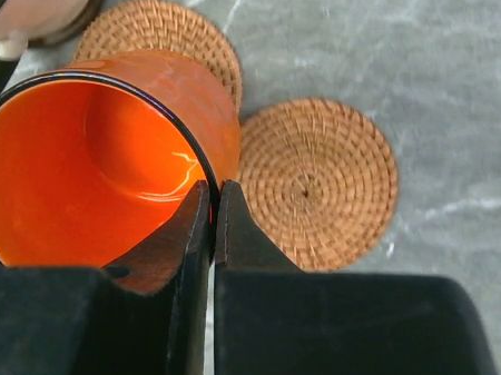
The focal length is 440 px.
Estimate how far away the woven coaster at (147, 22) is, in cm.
24.3
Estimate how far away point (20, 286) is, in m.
0.033
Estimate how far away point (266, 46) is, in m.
0.245
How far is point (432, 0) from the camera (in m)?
0.239
